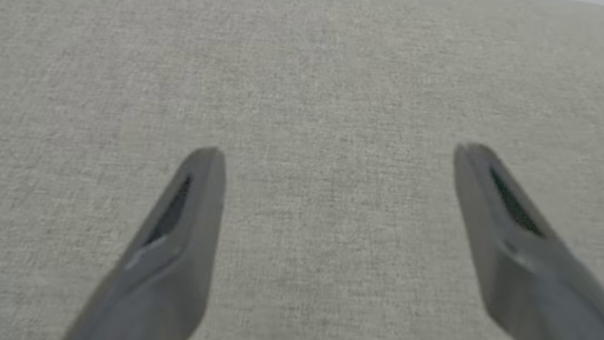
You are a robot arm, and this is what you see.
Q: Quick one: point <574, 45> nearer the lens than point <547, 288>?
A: no
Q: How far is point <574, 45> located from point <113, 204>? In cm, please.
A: 28.6 centimetres
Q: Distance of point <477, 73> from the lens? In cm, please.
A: 31.0 centimetres
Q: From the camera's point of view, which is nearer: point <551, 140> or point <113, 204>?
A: point <113, 204>
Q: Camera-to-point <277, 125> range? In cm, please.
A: 26.5 centimetres
